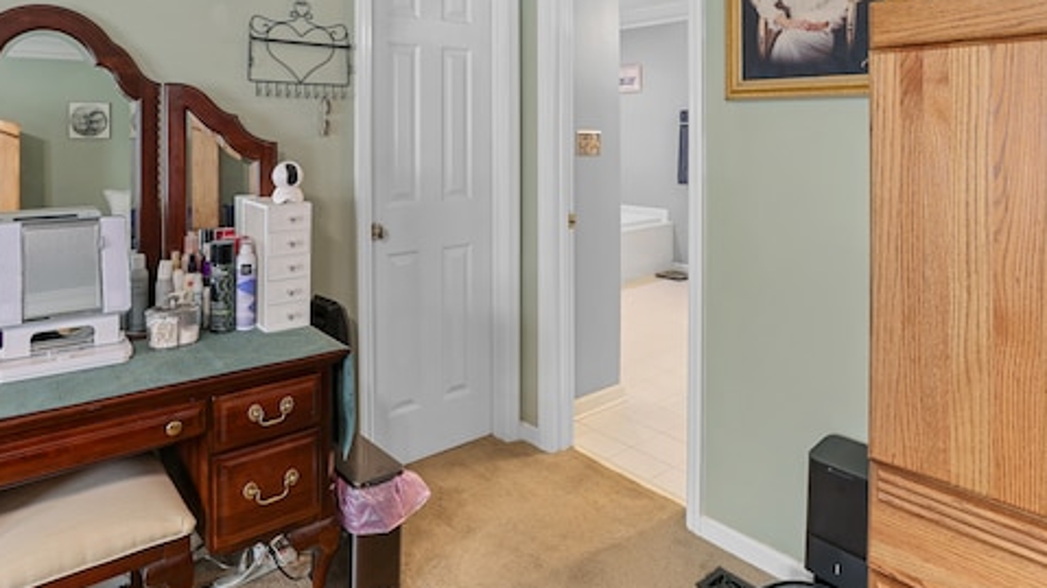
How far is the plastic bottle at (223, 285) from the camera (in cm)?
208.8
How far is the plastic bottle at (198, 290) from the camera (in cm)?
209.0
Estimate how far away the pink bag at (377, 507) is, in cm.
202.1
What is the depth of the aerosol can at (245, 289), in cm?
209.8
